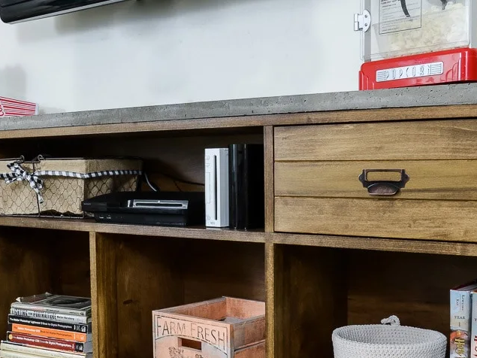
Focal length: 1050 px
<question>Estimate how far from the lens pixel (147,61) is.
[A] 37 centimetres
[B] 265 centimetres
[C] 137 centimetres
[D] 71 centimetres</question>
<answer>B</answer>
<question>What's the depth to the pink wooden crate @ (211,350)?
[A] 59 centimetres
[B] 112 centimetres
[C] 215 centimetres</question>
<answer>C</answer>
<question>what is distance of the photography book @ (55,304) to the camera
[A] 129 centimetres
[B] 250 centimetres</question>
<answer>B</answer>
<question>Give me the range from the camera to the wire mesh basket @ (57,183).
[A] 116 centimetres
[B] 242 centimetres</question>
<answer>B</answer>
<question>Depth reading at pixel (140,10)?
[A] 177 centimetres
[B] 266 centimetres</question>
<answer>B</answer>
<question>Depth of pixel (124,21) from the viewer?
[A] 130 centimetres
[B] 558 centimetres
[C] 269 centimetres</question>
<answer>C</answer>
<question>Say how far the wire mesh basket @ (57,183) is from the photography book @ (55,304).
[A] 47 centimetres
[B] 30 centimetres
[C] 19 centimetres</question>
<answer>B</answer>
